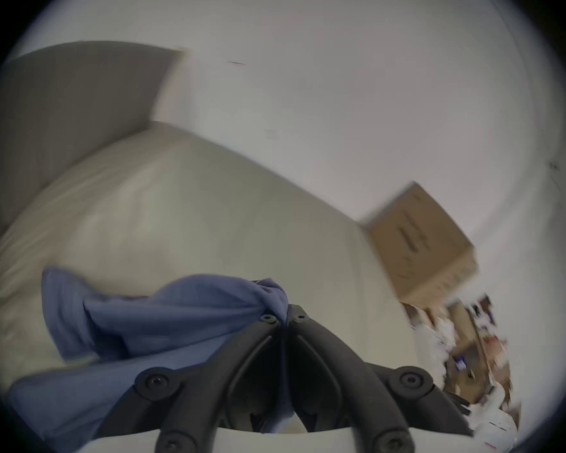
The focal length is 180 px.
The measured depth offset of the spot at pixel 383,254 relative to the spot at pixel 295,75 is 39.5 centimeters.
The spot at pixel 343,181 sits 99.5 centimeters from the camera.
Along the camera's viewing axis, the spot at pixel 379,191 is 104.3 centimeters out.
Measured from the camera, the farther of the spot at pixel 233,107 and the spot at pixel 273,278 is the spot at pixel 233,107.
